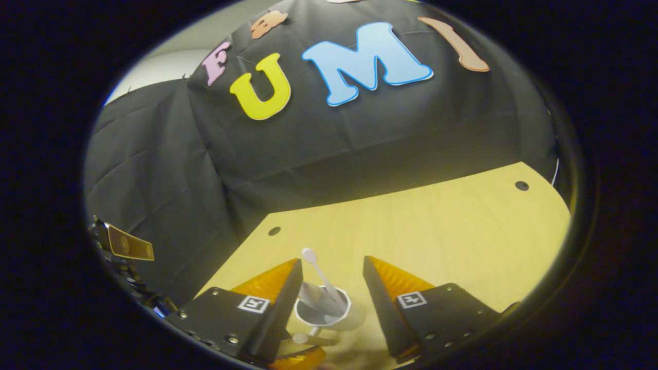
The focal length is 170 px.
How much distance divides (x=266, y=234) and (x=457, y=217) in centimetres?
57.5

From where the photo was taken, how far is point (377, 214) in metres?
0.436

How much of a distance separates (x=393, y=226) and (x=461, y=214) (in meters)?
0.175

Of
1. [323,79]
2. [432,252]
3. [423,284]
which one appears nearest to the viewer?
[423,284]

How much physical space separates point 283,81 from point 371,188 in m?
0.555

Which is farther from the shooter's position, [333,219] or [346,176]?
[346,176]

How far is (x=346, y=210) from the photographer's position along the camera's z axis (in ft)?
1.674

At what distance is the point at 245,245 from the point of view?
502mm

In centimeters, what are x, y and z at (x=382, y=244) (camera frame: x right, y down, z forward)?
(11.2, 13.2, 31.9)

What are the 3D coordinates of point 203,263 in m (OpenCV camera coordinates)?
(-0.669, 0.448, 0.600)

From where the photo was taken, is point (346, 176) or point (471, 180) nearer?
point (471, 180)

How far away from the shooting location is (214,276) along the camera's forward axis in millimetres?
367

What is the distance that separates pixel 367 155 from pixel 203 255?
0.947 m

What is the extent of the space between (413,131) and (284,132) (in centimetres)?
44.6

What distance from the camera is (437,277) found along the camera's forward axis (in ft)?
0.622

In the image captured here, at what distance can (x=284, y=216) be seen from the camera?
2.048 feet

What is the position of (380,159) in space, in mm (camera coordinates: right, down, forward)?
(161, -108, 500)

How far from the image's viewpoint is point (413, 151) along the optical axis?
0.444 m

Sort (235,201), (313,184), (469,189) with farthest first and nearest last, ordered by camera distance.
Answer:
(235,201)
(313,184)
(469,189)

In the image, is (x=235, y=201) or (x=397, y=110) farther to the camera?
(x=235, y=201)

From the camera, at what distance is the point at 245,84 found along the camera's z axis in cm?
51.4

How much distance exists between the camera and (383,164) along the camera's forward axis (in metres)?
0.504

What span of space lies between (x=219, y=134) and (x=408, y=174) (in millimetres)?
895
